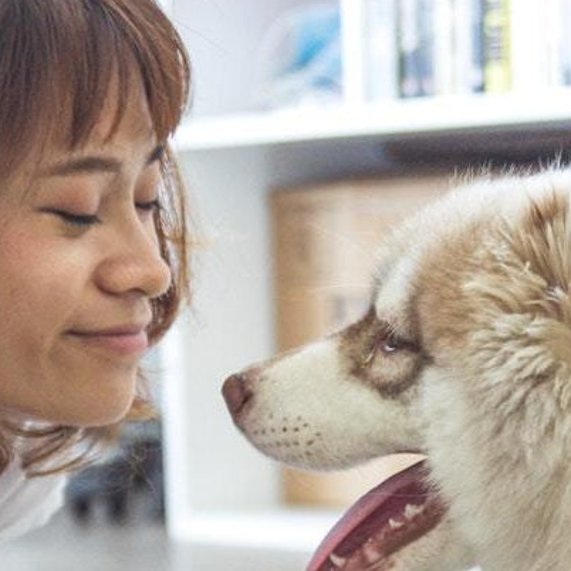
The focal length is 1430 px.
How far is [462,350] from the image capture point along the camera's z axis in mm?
1035

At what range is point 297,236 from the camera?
2492 millimetres

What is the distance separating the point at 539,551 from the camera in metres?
1.02

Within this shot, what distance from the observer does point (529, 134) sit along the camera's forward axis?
2.29 metres

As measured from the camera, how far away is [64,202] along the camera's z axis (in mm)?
1119

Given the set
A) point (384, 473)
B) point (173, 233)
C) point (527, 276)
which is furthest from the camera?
point (384, 473)

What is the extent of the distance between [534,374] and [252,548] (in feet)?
4.59

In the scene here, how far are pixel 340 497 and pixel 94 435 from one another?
3.46ft

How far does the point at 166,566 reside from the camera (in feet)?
7.23

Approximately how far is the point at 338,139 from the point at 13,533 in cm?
105

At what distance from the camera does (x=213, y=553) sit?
7.51 ft

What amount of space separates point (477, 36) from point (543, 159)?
242 millimetres

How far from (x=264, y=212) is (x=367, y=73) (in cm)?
35

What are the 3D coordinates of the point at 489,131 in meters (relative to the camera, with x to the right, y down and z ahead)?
(0.31, -0.24, 2.21)

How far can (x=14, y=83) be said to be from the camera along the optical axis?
1103 millimetres

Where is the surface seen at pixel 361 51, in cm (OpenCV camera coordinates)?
(12, -38, 231)

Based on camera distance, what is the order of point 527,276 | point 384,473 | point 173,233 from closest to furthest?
point 527,276 → point 173,233 → point 384,473

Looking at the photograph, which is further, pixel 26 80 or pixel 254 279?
pixel 254 279

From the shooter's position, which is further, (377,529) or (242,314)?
(242,314)

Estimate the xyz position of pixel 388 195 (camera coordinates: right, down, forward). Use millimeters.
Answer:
(166, -145, 2306)

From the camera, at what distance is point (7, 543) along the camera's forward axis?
250 centimetres

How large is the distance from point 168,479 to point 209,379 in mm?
188

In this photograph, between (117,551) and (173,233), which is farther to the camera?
(117,551)
